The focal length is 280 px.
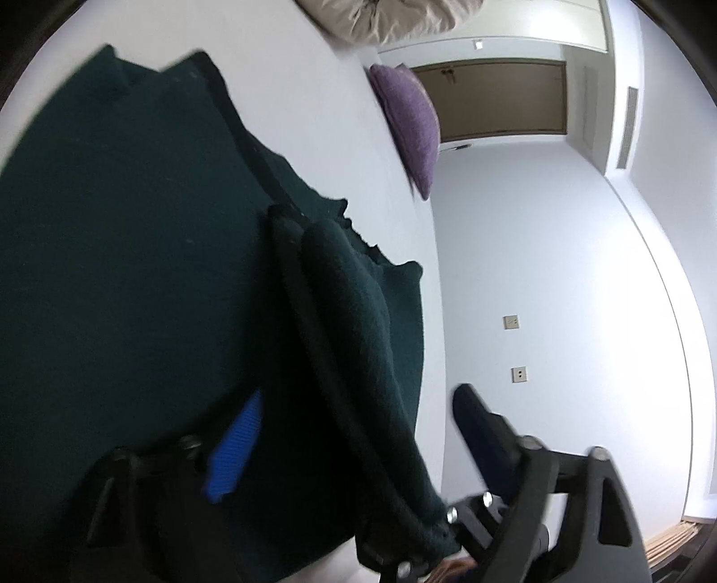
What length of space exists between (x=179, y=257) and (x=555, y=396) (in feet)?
5.495

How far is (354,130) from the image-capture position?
0.347 m

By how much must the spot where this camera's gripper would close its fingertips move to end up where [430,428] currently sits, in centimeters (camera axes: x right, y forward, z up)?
(16.4, 43.8, -23.6)

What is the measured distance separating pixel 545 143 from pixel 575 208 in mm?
1014

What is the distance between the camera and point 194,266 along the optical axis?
96mm

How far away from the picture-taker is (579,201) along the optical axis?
157.3 cm

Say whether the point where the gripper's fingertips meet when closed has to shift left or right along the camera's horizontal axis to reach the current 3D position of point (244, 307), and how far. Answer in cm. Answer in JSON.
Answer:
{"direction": "left", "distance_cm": 5.4}

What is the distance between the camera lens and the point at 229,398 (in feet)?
0.345

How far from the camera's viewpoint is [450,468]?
1.284 metres

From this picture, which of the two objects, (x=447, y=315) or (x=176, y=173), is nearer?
(x=176, y=173)

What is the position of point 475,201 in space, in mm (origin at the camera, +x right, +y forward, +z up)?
(953, 1975, 885)

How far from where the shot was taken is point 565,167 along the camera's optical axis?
5.736ft

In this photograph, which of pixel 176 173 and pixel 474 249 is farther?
pixel 474 249

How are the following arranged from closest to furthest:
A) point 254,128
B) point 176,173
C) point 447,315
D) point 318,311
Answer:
point 176,173, point 318,311, point 254,128, point 447,315

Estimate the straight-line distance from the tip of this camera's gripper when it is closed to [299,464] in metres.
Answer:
0.061

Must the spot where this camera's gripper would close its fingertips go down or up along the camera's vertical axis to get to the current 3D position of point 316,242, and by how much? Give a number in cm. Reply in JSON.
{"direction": "up", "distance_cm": 6.8}

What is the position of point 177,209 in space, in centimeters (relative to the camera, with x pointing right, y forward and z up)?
(-7.2, 8.7, 4.0)

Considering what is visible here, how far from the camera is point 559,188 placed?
169.3 cm

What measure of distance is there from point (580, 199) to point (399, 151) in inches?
78.29

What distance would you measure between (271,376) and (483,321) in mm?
1634

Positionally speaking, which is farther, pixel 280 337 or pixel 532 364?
pixel 532 364

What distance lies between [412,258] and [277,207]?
1.529 ft

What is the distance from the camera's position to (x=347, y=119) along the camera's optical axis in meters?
0.326

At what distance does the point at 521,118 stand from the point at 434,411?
287.3 centimetres

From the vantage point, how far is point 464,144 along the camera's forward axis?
233.1 cm

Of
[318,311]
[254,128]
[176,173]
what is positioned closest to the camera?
[176,173]

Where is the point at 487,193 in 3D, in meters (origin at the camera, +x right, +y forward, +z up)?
(1.075, 1.964, 0.972)
